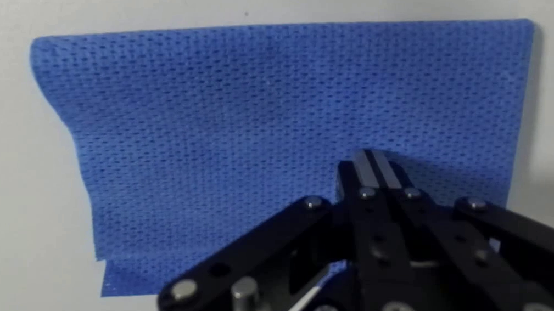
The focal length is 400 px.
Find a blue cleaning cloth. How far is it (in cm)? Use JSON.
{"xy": [217, 116], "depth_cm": 16.9}
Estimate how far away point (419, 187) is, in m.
0.182
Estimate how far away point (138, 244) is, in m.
0.193
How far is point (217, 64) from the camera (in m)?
0.159
